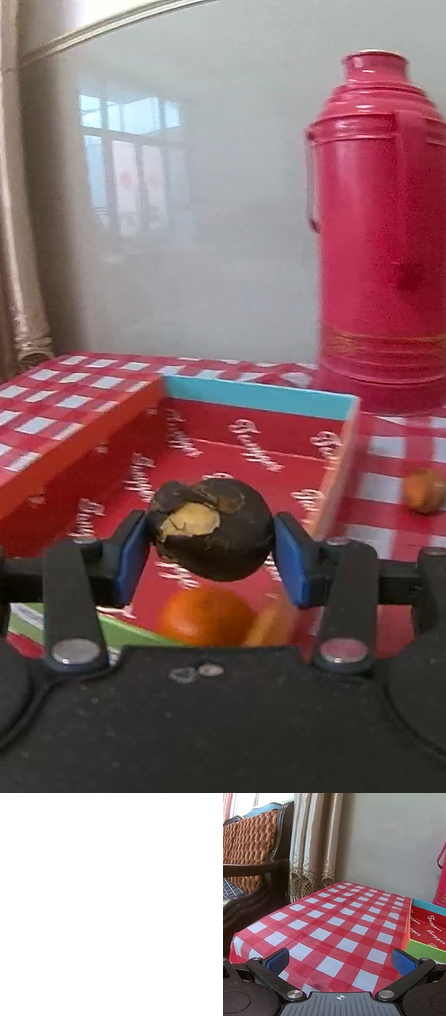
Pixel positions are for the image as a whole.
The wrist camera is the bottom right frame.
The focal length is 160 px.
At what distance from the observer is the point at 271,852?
0.693 metres

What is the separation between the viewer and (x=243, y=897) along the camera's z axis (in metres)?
0.620

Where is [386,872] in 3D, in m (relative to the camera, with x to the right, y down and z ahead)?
(0.221, -0.142, 0.636)

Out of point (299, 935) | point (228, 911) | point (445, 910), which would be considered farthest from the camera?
point (228, 911)

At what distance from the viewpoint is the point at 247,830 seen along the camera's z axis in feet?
2.513

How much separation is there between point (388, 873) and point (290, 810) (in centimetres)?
55.7

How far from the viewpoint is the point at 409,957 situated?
0.104 m

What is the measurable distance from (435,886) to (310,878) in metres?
0.530

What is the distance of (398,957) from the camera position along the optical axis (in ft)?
0.390

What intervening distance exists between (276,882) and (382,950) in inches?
23.79

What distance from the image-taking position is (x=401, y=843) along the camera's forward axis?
0.571 meters

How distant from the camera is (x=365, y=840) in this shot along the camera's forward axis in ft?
2.094

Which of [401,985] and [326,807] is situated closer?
[401,985]

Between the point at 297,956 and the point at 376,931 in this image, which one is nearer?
the point at 297,956

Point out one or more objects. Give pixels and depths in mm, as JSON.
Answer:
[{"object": "wooden wicker-backed chair", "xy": [226, 855], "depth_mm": 878}]

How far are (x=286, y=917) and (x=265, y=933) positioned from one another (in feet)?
0.244

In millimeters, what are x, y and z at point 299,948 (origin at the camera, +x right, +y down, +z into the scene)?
(-57, 70, 240)

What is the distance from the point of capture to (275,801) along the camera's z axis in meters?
0.892
